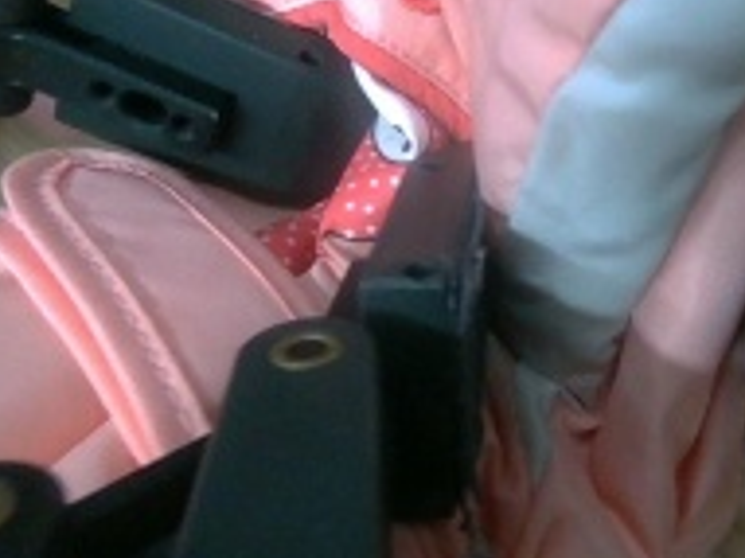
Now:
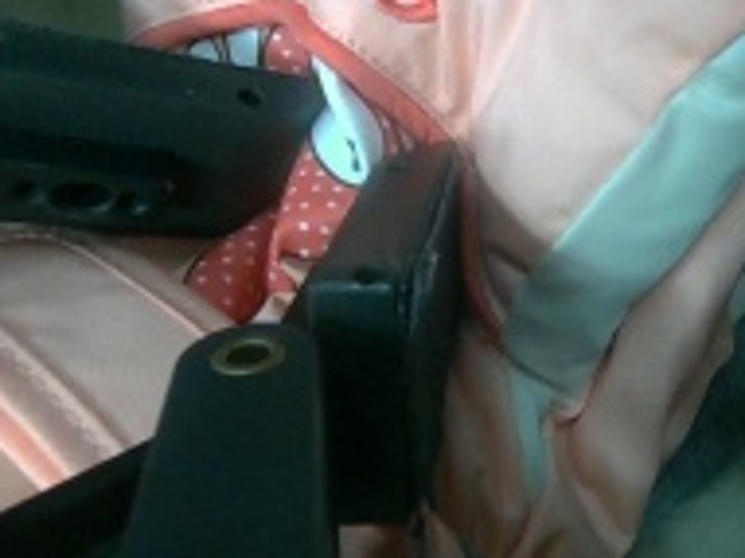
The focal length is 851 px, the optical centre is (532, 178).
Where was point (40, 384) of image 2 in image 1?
moved
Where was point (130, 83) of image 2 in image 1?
moved
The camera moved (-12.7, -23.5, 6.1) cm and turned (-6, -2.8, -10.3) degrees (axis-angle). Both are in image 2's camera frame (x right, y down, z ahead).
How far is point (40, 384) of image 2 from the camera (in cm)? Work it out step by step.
Match in image 1: it moved, so can't triangulate
Estimated depth ≈ 8.1 cm
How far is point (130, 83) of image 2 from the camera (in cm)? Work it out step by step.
Match in image 1: it moved, so can't triangulate
Estimated depth ≈ 8.7 cm
